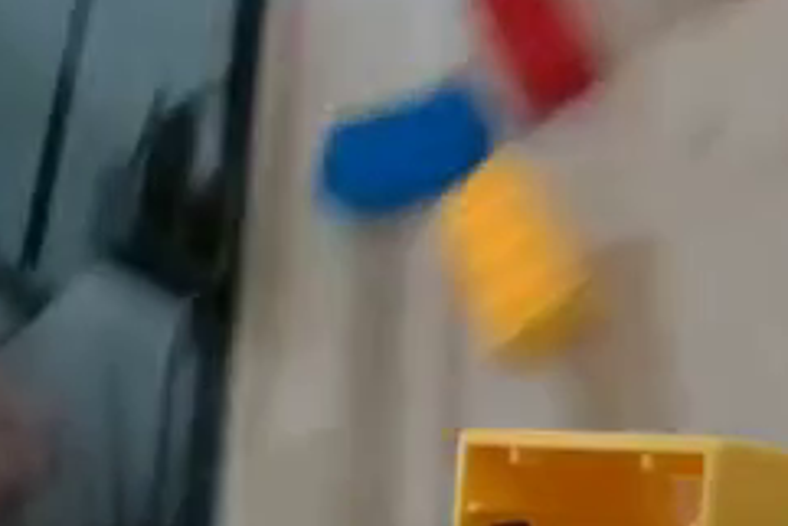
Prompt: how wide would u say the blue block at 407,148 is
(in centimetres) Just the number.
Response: 3.5

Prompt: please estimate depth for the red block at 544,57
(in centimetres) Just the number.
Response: 34.9

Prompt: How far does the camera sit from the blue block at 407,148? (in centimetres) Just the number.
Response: 36.7

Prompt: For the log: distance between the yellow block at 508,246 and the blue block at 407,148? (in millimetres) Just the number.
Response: 71

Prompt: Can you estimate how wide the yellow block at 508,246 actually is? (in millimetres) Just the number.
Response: 39

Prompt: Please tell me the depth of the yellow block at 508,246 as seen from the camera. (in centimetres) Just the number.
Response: 32.2

